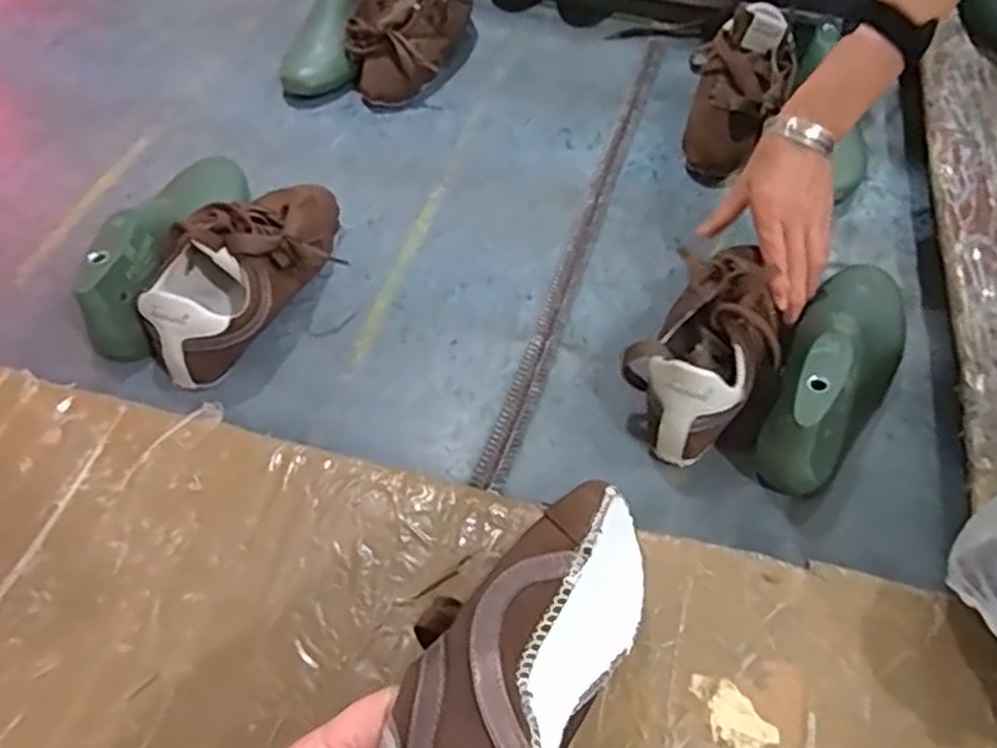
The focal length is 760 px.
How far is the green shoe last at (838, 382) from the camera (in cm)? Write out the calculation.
Endpoints: (882, 269), (780, 492)
Physical size ≈ 19.0 cm
Size in the image = √((882 − 780)² + (492 − 269)²) = 245 px
Depth = focal length × physical size / size in the image = 760 × 19.0 / 245 = 58.9 cm
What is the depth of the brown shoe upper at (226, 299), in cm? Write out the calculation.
Endpoints: (329, 190), (161, 367)
Physical size ≈ 20.9 cm
Size in the image = √((329 − 161)² + (367 − 190)²) = 244 px
Depth = focal length × physical size / size in the image = 760 × 20.9 / 244 = 65.1 cm
